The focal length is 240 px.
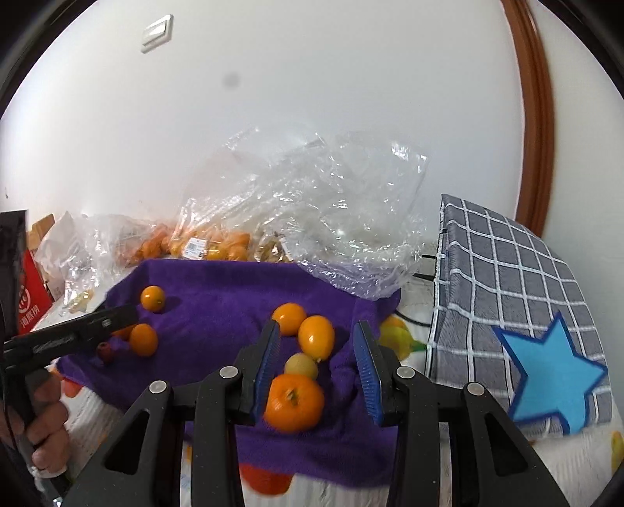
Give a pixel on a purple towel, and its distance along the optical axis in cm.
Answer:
[218,304], 27.2 cm

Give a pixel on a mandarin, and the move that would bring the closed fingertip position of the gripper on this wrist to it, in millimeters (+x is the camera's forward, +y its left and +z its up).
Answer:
(295, 404), offset (0, 14, -48)

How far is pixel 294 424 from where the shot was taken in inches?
4.94

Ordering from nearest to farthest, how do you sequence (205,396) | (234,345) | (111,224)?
1. (205,396)
2. (234,345)
3. (111,224)

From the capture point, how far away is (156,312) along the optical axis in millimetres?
254

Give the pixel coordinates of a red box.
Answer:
(31,308)

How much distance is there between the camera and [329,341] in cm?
19.5

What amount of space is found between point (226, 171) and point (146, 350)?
0.307 metres

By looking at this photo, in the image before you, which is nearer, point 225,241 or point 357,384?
point 357,384

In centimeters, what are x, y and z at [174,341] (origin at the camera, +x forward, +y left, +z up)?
(21.6, 15.1, -8.1)

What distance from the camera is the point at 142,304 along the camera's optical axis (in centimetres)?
24.3

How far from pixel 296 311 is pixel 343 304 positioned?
0.165 feet

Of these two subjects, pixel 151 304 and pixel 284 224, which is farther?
pixel 284 224

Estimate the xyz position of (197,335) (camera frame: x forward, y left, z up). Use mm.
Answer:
(227, 127, -74)

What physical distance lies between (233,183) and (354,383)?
358 millimetres

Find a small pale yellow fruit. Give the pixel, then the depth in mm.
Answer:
(300, 366), 172 mm

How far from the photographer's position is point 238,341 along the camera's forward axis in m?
0.220

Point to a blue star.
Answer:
(556, 376)

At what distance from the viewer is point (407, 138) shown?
14.24 inches

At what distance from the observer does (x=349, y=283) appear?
0.793 ft

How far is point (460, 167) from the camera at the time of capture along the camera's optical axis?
37.2 cm

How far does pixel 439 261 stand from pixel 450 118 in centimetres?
28.7
